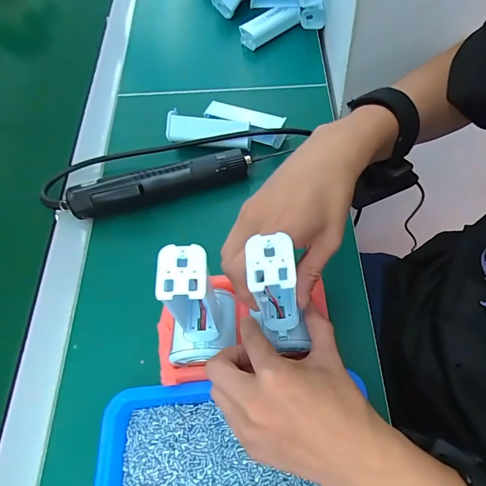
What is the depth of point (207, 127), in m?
0.41
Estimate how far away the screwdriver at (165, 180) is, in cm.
40.4
